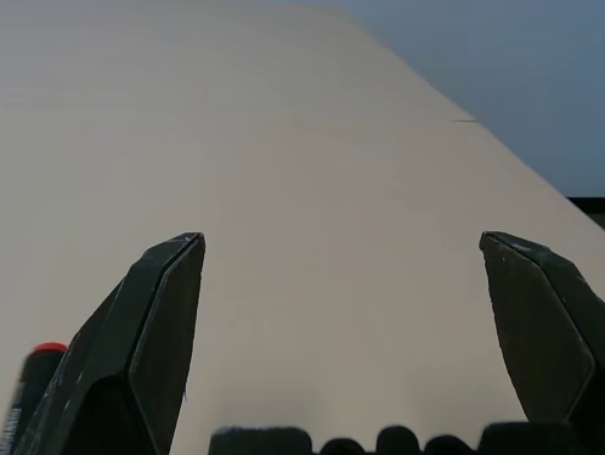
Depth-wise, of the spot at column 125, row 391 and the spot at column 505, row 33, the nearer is the spot at column 125, row 391.
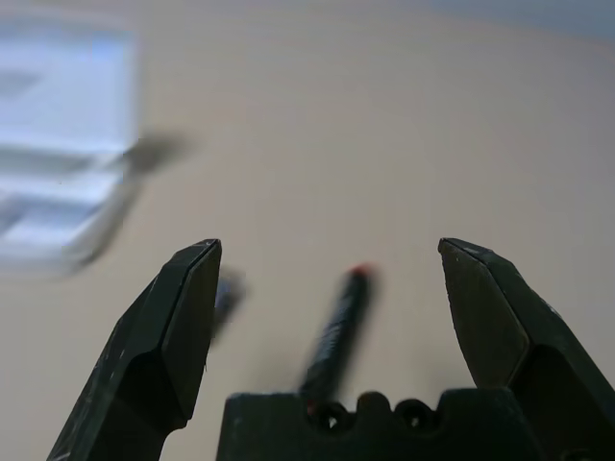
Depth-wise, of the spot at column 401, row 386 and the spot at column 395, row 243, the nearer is the spot at column 401, row 386.
